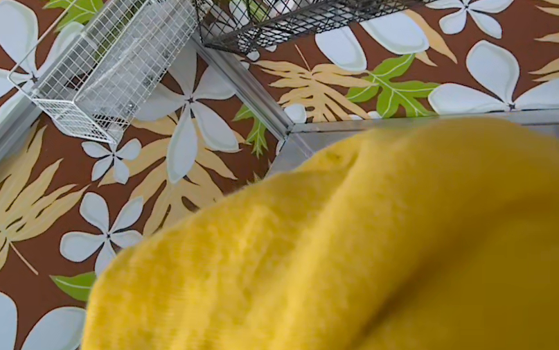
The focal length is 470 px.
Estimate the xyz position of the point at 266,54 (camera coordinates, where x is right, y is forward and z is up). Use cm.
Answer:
(-2.5, 84.5, 21.2)

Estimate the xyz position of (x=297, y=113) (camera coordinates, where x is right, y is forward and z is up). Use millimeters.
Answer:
(36, 973, 125)

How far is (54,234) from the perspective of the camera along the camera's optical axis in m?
0.740

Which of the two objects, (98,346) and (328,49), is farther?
(328,49)

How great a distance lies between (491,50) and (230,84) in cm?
51.5

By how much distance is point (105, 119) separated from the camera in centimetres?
63.9

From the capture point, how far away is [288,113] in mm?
992

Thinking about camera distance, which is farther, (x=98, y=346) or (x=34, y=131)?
(x=34, y=131)

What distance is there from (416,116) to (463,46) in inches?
7.32

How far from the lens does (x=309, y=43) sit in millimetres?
758

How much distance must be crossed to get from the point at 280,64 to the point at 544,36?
44.5cm

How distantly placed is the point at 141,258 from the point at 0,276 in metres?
0.729

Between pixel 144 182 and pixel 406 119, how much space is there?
1.539 feet

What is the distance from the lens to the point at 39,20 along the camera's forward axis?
70.1cm

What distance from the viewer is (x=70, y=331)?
2.515ft

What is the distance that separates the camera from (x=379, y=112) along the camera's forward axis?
32.30 inches

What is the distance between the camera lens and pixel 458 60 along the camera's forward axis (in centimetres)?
62.8

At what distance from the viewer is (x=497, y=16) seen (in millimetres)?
539

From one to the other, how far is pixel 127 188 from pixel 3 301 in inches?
9.41

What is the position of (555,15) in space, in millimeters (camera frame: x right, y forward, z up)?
(298, 502, 164)
